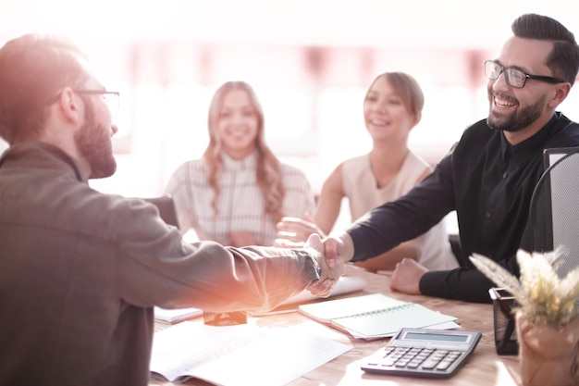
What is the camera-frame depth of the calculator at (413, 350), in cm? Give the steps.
Edges: (361, 368), (481, 334)
Real size parallel to the image plane: about 24.4 cm
Size in the image = sqrt((481 - 361)^2 + (368 - 334)^2) = 125 px
Focal length: about 610 px
Depth = focal length * real size / size in the image = 610 * 24.4 / 125 = 119.1 cm
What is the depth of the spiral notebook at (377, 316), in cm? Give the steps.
Edges: (299, 308), (456, 320)
Real size parallel to the image plane: about 39.3 cm
Size in the image = sqrt((456 - 299)^2 + (320 - 308)^2) = 157 px
Depth = focal length * real size / size in the image = 610 * 39.3 / 157 = 152.7 cm
